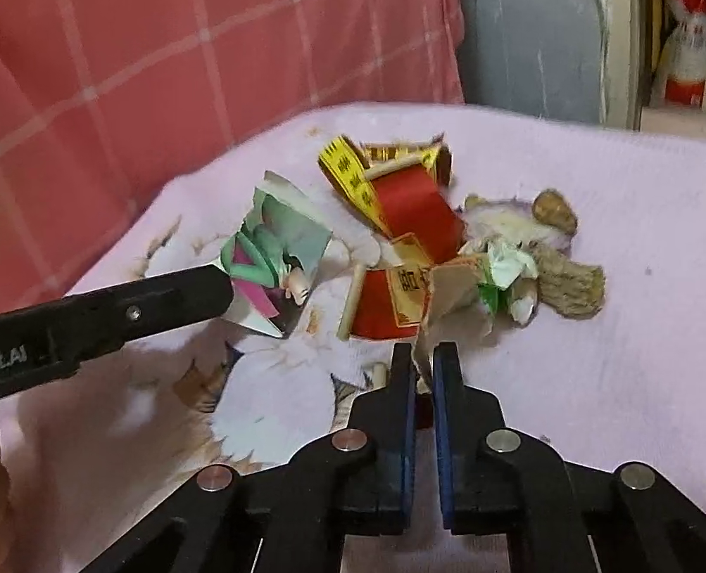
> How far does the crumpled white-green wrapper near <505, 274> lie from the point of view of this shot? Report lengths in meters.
0.128 m
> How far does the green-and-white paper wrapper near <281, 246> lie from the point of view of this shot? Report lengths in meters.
0.161 m
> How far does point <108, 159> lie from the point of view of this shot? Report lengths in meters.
0.278 m
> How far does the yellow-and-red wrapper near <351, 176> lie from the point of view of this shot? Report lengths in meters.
0.199 m
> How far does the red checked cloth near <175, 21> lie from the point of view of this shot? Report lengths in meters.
0.261 m
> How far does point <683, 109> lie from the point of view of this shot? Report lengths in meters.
1.039 m
